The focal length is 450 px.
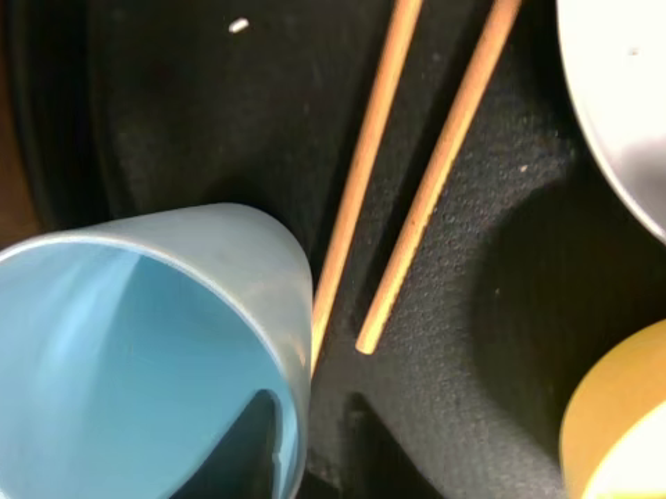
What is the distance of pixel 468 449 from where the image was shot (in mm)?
179

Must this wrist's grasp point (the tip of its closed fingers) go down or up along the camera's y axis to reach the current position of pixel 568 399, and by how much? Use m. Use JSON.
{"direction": "down", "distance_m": 0.020}

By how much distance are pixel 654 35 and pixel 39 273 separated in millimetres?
174

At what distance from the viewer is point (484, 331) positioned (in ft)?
0.540

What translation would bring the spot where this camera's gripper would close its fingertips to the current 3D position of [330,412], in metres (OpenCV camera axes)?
(0.005, 0.031, 0.086)

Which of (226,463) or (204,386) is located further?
(204,386)

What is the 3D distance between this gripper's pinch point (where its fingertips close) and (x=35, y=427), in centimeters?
6.7

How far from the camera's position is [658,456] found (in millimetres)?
168

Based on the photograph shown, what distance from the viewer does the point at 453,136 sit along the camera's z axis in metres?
0.142

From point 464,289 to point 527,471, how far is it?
0.264 feet

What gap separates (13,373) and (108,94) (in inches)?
3.90

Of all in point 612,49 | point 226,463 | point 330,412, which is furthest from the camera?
point 330,412

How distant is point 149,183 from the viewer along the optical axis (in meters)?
0.162

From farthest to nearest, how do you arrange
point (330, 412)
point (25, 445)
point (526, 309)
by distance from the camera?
point (330, 412) → point (526, 309) → point (25, 445)

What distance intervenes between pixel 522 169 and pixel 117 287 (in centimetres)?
13.2

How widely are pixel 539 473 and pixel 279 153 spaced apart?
157mm

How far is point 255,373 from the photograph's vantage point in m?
0.150

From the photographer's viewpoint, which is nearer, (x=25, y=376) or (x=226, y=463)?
(x=226, y=463)

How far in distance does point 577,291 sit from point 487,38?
8.8 centimetres

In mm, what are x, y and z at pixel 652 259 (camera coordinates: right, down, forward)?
(104, 3, 152)

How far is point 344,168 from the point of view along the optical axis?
15.3 cm

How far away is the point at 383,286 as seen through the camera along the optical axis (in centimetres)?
15.7

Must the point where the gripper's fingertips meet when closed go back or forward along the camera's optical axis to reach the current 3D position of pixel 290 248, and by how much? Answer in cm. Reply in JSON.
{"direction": "forward", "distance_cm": 5.4}

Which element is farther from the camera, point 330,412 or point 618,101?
point 330,412

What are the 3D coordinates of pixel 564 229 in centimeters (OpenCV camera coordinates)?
(7.6, -0.7, 15.2)

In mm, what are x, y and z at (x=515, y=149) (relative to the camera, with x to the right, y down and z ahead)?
(58, -32, 146)

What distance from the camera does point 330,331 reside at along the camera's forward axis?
0.170 m
